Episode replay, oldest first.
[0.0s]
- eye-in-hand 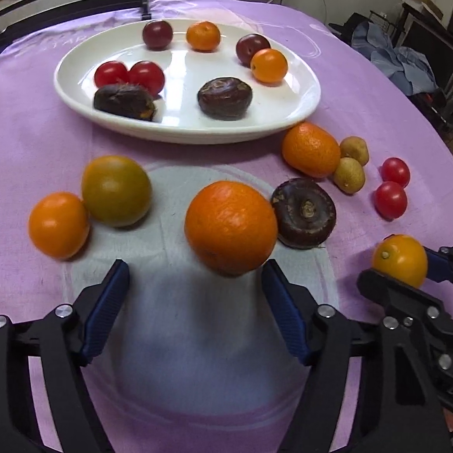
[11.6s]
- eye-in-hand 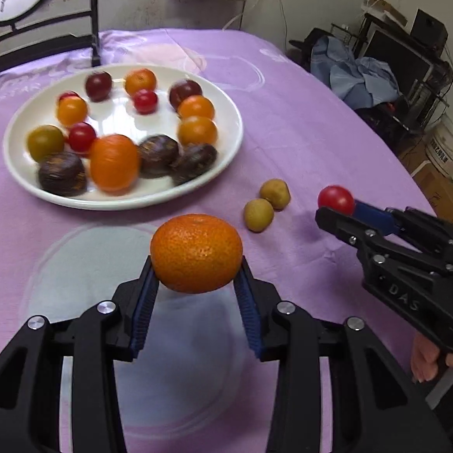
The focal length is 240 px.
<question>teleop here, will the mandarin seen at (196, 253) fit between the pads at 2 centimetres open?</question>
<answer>no</answer>
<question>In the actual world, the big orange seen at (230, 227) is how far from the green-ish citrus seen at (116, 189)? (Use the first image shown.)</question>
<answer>5.8 centimetres</answer>
